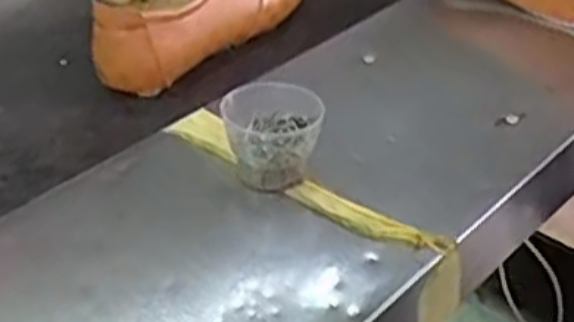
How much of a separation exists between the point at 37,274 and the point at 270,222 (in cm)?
13.8

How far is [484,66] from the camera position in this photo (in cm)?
75.3

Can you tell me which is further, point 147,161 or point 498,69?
point 498,69

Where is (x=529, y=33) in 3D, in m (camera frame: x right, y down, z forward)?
(0.217, -0.115, 0.802)

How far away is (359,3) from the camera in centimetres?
90.7

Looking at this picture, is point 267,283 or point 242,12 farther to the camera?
point 242,12

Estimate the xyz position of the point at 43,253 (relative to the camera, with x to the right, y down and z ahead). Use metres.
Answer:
(-0.138, 0.053, 0.531)

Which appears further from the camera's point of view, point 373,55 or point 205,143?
point 373,55

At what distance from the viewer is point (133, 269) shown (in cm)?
52.6

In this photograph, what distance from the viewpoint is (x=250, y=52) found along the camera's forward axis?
0.829m

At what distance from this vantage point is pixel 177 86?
0.776m

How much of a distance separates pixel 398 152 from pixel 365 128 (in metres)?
0.030

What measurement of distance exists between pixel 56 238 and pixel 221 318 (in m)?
0.116

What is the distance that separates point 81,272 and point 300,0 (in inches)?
17.25

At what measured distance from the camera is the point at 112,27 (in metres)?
0.720

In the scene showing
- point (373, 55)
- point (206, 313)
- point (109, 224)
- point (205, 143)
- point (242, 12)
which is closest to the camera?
point (206, 313)

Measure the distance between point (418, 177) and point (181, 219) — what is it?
16.4cm

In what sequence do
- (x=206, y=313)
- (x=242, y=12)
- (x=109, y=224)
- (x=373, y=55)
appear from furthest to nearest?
(x=242, y=12) → (x=373, y=55) → (x=109, y=224) → (x=206, y=313)

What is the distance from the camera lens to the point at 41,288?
0.511m

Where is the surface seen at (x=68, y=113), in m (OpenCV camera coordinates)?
(-0.172, -0.037, 0.732)

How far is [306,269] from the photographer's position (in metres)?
0.525

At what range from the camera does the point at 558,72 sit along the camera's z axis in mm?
807

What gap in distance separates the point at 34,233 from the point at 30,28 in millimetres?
380
